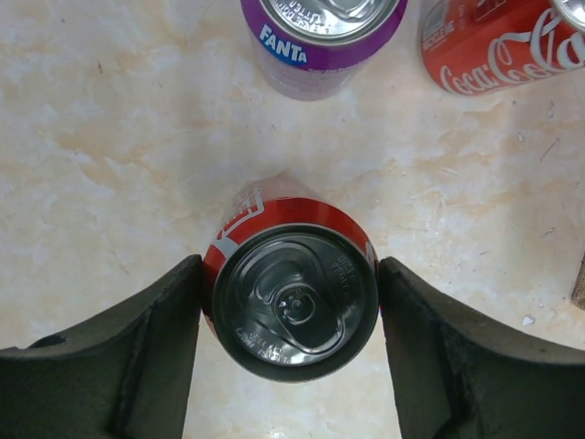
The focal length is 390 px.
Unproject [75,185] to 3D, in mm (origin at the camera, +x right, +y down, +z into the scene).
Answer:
(-142, -22, 254)

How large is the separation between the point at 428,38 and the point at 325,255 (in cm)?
16.7

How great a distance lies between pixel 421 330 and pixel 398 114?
18.6cm

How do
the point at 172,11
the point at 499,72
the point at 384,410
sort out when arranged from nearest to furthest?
the point at 499,72 < the point at 172,11 < the point at 384,410

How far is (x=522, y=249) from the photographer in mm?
269

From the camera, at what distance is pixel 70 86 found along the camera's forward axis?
243 mm

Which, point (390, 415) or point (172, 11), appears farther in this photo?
point (390, 415)

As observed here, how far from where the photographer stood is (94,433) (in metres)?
0.069

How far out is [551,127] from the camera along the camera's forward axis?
0.256m

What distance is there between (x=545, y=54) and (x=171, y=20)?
0.203 metres

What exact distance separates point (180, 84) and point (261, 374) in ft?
0.617

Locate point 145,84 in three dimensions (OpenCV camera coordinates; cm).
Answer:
(-9.2, -8.5, 24.5)

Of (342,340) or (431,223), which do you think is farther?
(431,223)

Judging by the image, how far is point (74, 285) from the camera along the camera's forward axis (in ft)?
0.868

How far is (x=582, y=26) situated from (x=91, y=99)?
25.4 cm

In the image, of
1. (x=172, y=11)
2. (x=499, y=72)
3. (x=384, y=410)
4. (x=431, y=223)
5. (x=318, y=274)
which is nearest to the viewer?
(x=318, y=274)

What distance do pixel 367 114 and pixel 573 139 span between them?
0.139m

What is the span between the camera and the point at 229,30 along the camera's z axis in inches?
9.48

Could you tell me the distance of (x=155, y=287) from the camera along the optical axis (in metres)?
0.112

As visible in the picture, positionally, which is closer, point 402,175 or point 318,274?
point 318,274

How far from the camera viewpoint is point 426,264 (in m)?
0.269

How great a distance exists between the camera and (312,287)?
128 mm

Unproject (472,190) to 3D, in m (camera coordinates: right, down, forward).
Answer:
(0.120, -0.019, 0.261)
